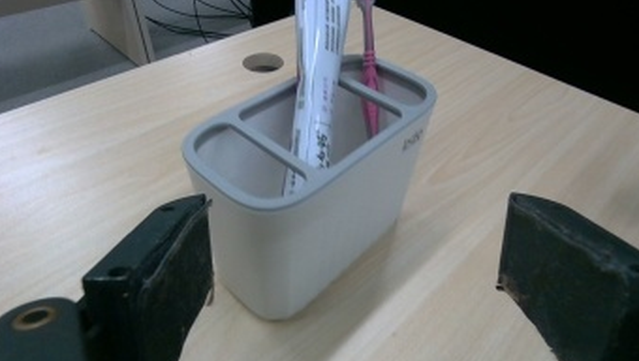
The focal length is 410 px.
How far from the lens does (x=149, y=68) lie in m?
0.48

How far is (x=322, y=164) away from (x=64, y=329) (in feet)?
0.58

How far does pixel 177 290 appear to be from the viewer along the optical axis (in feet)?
0.26

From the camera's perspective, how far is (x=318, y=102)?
22.8 centimetres

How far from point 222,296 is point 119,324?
0.703ft

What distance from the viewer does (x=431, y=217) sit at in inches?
12.90

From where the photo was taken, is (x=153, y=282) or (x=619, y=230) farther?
(x=619, y=230)

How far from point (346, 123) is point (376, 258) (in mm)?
100

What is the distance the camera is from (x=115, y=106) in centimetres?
42.2

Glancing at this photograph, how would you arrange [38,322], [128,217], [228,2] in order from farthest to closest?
[228,2]
[128,217]
[38,322]

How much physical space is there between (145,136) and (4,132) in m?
0.13

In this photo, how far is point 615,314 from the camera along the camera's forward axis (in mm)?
64

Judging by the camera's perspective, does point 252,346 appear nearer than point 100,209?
Yes

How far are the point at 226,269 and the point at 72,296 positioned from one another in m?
0.11

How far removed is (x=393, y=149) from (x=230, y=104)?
0.25 m

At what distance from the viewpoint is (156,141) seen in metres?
0.38

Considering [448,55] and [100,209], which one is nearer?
[100,209]

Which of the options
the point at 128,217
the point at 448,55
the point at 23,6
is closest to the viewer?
the point at 128,217

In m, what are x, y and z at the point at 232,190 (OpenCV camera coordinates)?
(-0.039, 0.005, 0.183)

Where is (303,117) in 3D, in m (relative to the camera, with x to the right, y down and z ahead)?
(-0.009, -0.035, 0.227)

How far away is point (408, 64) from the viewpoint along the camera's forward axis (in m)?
0.51

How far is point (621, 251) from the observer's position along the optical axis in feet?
0.22

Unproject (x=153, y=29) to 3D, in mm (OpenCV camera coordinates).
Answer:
(-794, -722, 1964)
